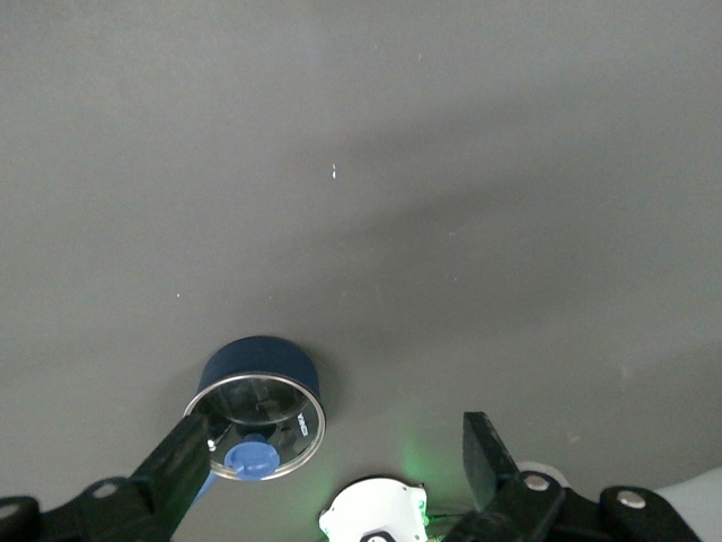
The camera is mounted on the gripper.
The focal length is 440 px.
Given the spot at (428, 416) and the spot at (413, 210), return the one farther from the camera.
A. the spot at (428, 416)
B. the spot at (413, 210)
A
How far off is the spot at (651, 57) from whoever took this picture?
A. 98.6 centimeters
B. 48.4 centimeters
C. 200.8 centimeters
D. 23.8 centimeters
B
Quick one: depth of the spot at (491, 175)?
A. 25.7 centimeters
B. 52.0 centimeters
B
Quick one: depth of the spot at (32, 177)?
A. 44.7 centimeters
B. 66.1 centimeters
A
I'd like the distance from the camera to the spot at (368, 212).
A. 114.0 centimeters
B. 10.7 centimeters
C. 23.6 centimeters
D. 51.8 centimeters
D
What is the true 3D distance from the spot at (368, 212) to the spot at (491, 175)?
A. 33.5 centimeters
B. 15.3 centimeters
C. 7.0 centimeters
B
